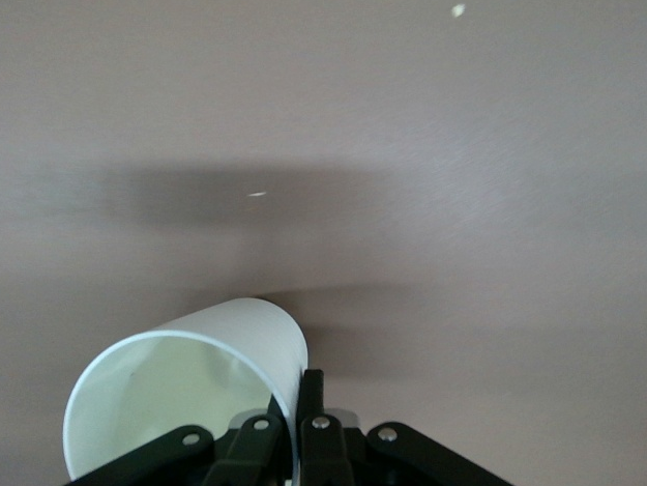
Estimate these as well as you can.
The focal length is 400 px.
Question: what is distance of the spot at pixel (611, 57) to the camera
I need it in inches. A rough figure will do. Digits only.
Answer: 7

Question: What's the length of the vector from the spot at pixel (511, 81) to the spot at pixel (621, 141)? I need it in inches. A rough figure will do. Digits only.
Answer: 2

Question: Determine whether the spot at pixel (4, 190) or the spot at pixel (162, 348) is closer to the camera.
Answer: spot at pixel (162, 348)

Question: Depth estimate for the spot at pixel (256, 158), please. I need it in inches. A rough figure will do. Digits only.
Answer: 8

Question: What's the z-distance of the spot at pixel (511, 81) from the camera? I need it in inches. A rough figure will do. Digits only.
Answer: 7

Question: Report the depth value at the spot at pixel (621, 141). I need it in inches. A rough figure will do. Digits only.
Answer: 7

Question: How far does the spot at pixel (550, 138) lie from the point of view of this shot? I need it in inches. A rough figure will do. Digits only.
Answer: 7

